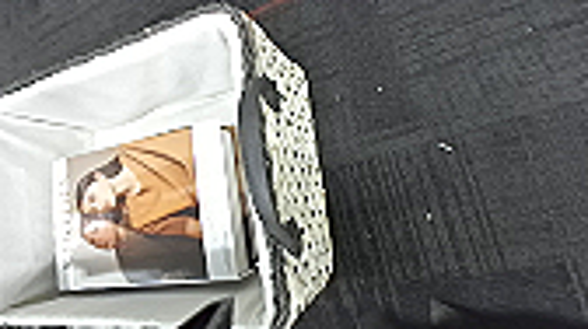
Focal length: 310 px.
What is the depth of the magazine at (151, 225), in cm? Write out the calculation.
Real size ≈ 16.6 cm
Edges: (145, 138), (155, 281)
Size in the image = √((155 − 145)² + (281 − 138)²) = 143 px
Depth = focal length × real size ÷ size in the image = 310 × 16.6 ÷ 143 = 36.0 cm
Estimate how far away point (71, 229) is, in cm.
39.7
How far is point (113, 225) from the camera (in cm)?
37.1
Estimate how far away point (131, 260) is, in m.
0.358
